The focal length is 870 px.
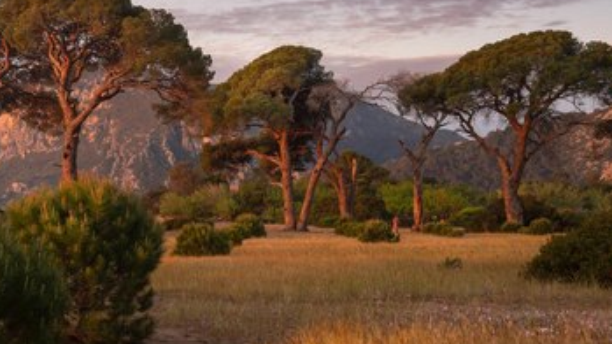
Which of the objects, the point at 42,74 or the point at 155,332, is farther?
the point at 42,74

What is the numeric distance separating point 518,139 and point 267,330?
38036 millimetres

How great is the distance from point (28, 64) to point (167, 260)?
20.4 m

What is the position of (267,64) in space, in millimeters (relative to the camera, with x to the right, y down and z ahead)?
(-2237, -6220, 49927)

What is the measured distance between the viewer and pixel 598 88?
1852 inches

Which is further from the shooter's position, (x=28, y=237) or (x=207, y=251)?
(x=207, y=251)

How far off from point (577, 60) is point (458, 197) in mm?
18192

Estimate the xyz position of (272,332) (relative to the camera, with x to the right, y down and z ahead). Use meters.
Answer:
(-0.49, 2.33, 12.58)

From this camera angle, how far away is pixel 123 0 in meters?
41.1

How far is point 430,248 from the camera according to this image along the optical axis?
99.2ft

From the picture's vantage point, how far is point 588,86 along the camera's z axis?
155ft

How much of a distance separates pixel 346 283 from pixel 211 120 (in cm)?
2631

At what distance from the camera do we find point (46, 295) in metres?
5.68

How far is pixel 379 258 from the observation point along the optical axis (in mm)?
24956

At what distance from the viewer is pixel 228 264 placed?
23852 mm

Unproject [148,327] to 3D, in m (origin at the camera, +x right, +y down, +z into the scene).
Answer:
(-2.12, 2.09, 11.58)

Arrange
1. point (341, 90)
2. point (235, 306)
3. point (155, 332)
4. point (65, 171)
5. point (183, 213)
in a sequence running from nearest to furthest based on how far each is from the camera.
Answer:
point (155, 332)
point (235, 306)
point (65, 171)
point (341, 90)
point (183, 213)

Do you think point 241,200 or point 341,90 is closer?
point 341,90

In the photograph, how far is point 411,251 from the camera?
28486 millimetres

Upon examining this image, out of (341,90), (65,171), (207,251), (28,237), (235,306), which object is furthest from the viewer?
(341,90)

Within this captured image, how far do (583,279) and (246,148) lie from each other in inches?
1329

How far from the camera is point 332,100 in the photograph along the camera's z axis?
47160mm

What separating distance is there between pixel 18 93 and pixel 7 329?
134 ft
